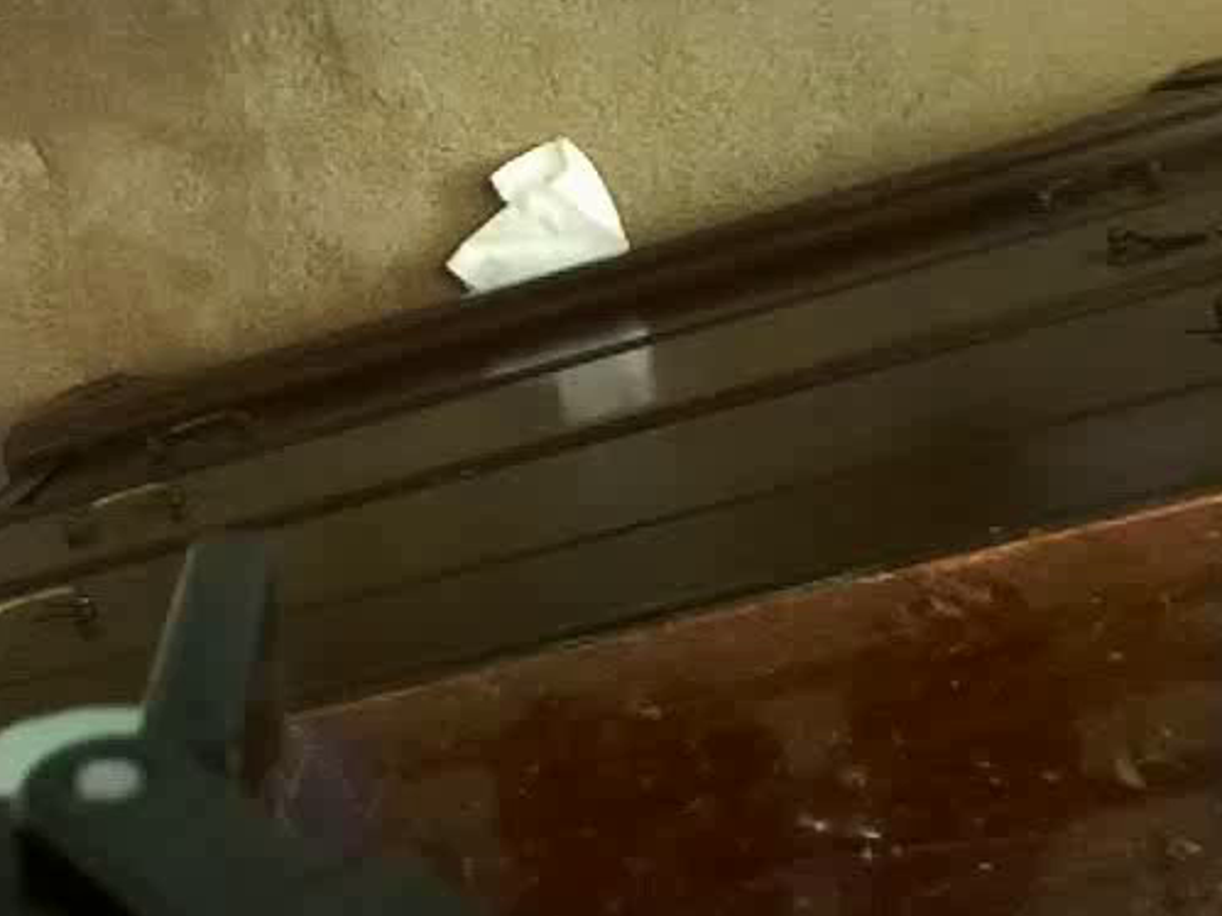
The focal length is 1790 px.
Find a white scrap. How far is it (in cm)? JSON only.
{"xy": [544, 219], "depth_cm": 128.1}
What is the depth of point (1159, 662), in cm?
52.3
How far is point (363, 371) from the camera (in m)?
1.220
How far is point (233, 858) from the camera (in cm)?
10.6
